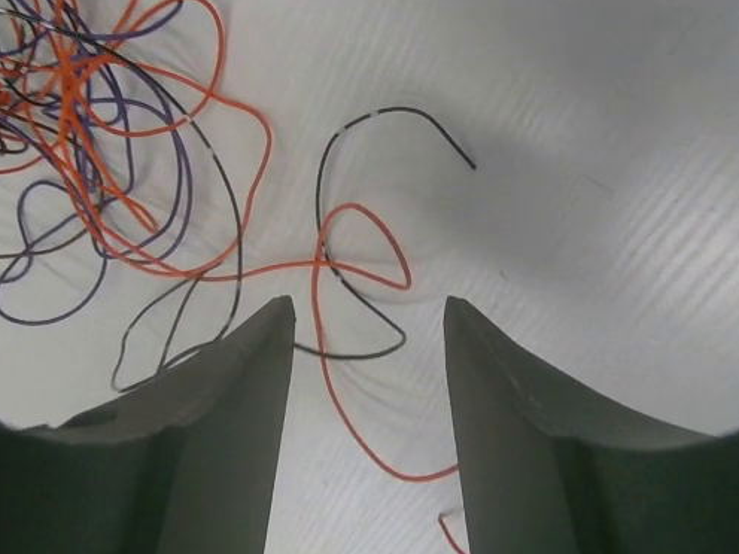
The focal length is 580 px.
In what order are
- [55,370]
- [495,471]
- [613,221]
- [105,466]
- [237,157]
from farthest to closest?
1. [55,370]
2. [237,157]
3. [613,221]
4. [495,471]
5. [105,466]

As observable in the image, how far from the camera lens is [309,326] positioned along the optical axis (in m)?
0.235

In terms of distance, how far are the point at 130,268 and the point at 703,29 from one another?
0.770 ft

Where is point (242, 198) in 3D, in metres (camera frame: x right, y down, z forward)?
(-0.050, -0.032, 0.230)

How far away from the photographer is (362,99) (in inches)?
7.97

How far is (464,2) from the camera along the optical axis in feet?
0.598

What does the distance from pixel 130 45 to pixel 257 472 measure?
19.2cm

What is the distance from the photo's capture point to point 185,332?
258 mm

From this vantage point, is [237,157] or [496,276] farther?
[237,157]

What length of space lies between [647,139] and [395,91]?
0.083 m

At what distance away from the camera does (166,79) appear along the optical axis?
0.747 feet

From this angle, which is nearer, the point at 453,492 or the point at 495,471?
the point at 495,471

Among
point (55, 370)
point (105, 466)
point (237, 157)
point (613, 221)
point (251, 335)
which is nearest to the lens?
point (105, 466)

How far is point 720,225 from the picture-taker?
0.575 ft

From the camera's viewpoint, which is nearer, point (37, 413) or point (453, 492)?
point (453, 492)

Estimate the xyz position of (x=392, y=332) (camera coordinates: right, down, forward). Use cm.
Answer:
(0.9, 2.1, 22.3)

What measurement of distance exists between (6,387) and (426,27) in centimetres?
28.1

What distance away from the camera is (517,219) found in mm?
196

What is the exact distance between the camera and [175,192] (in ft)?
0.787

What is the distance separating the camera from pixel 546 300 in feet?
0.656

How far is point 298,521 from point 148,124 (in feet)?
0.609

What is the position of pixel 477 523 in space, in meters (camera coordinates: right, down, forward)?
(0.021, 0.046, 0.112)

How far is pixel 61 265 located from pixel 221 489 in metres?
0.228
